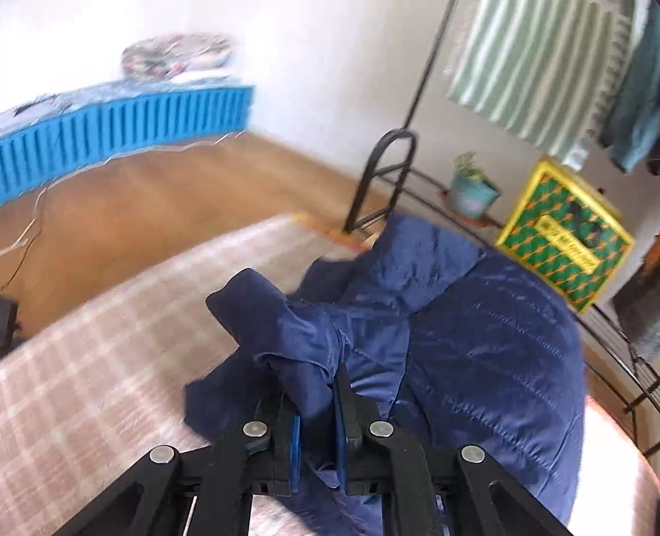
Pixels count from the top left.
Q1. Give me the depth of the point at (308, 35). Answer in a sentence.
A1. The distance from the camera to the point at (308, 35) is 1.191 metres.

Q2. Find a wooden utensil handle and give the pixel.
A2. I can't find the wooden utensil handle in this picture.

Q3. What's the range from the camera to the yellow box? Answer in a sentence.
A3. From where the picture was taken, the yellow box is about 0.574 metres away.

